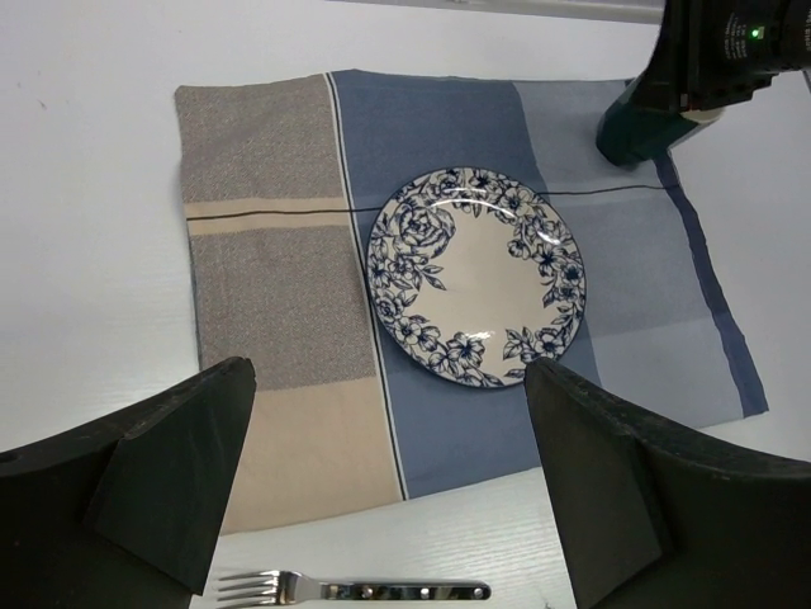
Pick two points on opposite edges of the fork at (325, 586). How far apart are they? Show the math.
Actual size ≈ 20.3 cm
Edges: (219, 591), (479, 581)
Size in pixels = sqrt((479 - 219)^2 + (591 - 581)^2) = 260 px
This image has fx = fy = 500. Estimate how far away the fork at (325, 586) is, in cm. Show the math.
Depth = focal length * actual size / size in pixels = 500 * 20.3 / 260 = 39.0 cm
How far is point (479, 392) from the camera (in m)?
0.445
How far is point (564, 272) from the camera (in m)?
0.485
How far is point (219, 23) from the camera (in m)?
0.488
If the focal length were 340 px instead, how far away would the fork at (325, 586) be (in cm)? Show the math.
Depth = focal length * actual size / size in pixels = 340 * 20.3 / 260 = 26.5 cm
